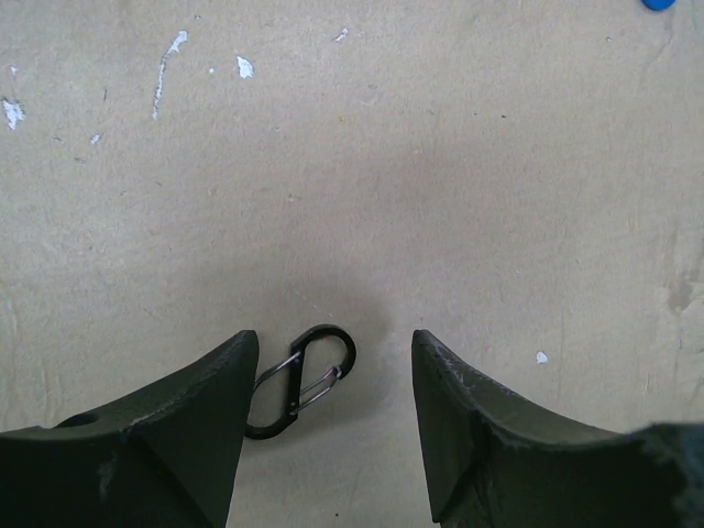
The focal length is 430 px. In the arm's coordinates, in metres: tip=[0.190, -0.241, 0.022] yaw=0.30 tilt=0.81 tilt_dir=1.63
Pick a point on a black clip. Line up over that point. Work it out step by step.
Black clip: at (336, 373)
Where the gripper would land: (328, 334)
Offset right in the picture ≈ 0.004 m
Offset up in the picture ≈ -0.016 m
Picture right, in the arm's axes = (cos(yaw), sin(yaw)) = (cos(0.30), sin(0.30)) = (0.955, 0.296)
Picture up, in the arm's axes = (-sin(yaw), cos(yaw)) = (-0.296, 0.955)
Move = offset right × picture right + offset up × picture up = 0.004 × (0.955, 0.296) + (-0.016) × (-0.296, 0.955) = (0.009, -0.014) m
Target = tip + move = (0.190, -0.241) + (0.009, -0.014) = (0.199, -0.255) m
Length of the move = √(0.009² + (-0.014)²) = 0.017 m
Already lined up (within 0.02 m)? 0.017 < 0.02, so yes
